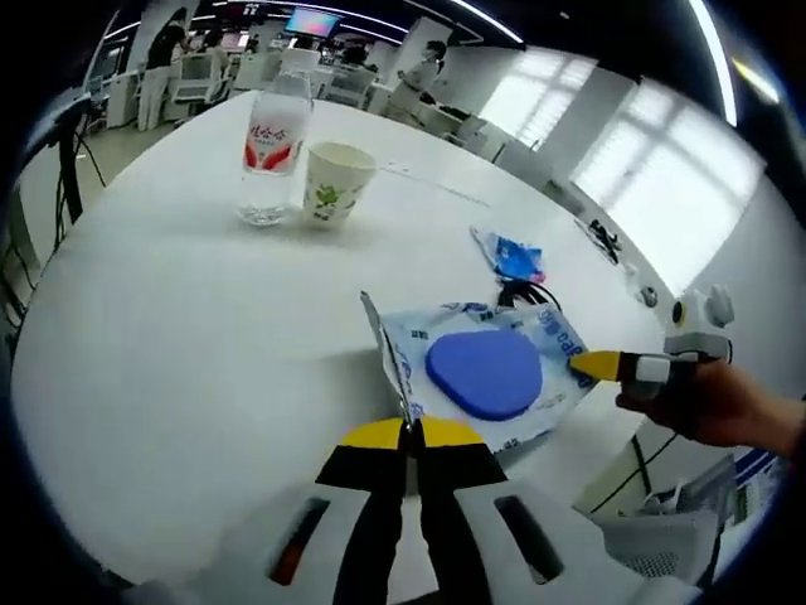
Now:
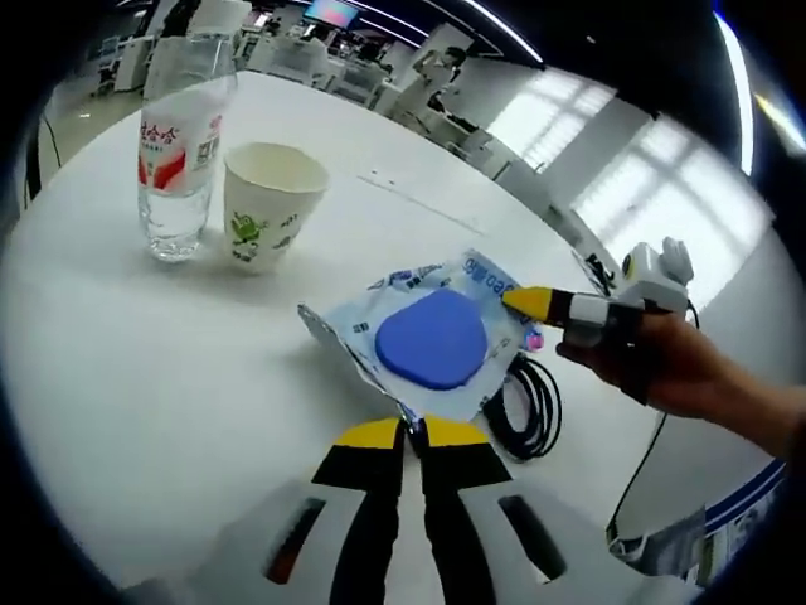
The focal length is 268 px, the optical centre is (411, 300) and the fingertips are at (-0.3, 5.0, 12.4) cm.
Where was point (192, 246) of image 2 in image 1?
[280, 213]
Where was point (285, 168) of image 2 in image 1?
[348, 155]
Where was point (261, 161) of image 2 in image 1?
[334, 152]
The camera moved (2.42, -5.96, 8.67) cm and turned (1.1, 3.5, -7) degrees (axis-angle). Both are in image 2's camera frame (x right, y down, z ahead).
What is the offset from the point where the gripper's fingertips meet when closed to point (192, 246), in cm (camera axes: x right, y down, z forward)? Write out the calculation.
In image 1: (280, 213)
Lens distortion: too large to triangulate
Estimated depth ≈ 14.5 cm
Right of the camera ≈ -16.3 cm
Down from the camera ≈ -4.0 cm
Offset = (right, down, depth) − fingertips = (-16.3, -4.0, 14.5) − (-0.3, 5.0, 12.4) = (-16.0, -9.0, 2.1) cm
If I closed now, would that point be between the fingertips? no
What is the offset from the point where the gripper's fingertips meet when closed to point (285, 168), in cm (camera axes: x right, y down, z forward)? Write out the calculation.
In image 1: (348, 155)
Lens distortion: too large to triangulate
Estimated depth ≈ 16.0 cm
Right of the camera ≈ -9.1 cm
Down from the camera ≈ -9.5 cm
Offset = (right, down, depth) − fingertips = (-9.1, -9.5, 16.0) − (-0.3, 5.0, 12.4) = (-8.8, -14.5, 3.6) cm
If I closed now, would that point be between the fingertips? no
